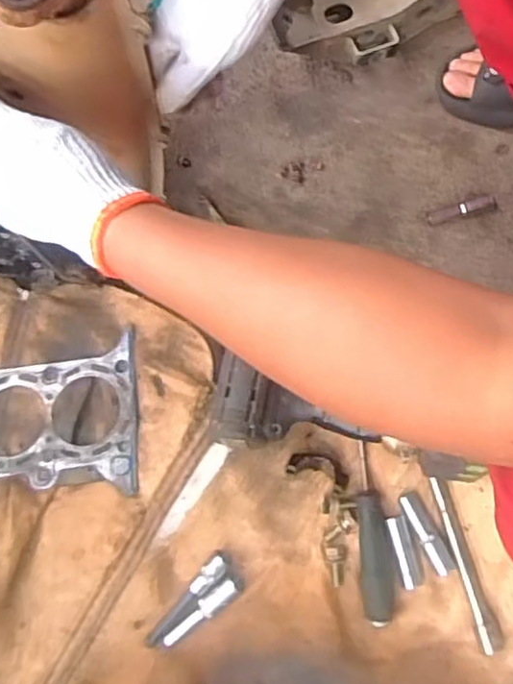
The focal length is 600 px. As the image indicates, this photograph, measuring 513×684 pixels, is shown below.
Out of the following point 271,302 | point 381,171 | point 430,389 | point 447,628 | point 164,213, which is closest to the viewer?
point 430,389

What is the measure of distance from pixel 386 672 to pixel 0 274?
557mm

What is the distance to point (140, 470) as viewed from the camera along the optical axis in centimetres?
66.8

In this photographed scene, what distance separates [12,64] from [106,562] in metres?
0.46

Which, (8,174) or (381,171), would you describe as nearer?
(8,174)

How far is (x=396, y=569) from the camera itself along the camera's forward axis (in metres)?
0.61

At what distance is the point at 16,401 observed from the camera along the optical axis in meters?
0.69

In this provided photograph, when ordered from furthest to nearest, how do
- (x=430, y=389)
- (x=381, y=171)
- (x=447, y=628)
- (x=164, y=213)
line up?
(x=381, y=171) > (x=447, y=628) > (x=164, y=213) > (x=430, y=389)

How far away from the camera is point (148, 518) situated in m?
0.65

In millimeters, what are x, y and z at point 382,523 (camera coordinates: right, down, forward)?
(129, 168, 618)

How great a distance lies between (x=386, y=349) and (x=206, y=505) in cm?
43.8

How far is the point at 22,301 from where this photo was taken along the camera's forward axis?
0.71 metres

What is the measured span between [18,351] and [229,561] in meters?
0.31

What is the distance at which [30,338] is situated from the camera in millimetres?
696

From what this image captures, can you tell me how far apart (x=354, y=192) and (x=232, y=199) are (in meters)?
0.14

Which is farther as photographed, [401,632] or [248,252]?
[401,632]

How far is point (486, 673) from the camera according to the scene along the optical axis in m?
0.59

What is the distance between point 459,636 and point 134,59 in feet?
1.92

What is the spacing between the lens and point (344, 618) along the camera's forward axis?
0.62m

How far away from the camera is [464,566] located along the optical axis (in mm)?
617

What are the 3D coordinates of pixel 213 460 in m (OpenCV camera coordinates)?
(-0.036, 0.110, 0.656)

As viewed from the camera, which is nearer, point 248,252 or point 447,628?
point 248,252

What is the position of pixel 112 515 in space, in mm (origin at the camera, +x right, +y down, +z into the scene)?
(-132, 158, 655)
